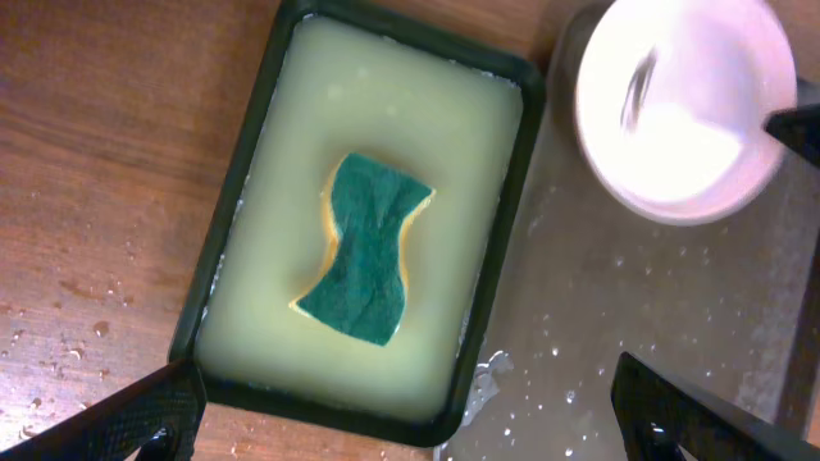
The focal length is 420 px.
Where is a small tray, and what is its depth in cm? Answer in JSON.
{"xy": [346, 421], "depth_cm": 29.9}
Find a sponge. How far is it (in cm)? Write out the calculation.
Position in the image: (354, 301)
Edges: (340, 331), (390, 166)
Size in the image = sqrt((390 - 340)^2 + (331 - 166)^2) = 172 px
True size ≈ 12.1 cm
Distance from the camera = focal length * true size / size in the image = 420 * 12.1 / 172 = 29.5 cm
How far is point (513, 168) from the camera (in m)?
0.330
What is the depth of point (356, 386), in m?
0.302
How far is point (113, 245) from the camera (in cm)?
28.1
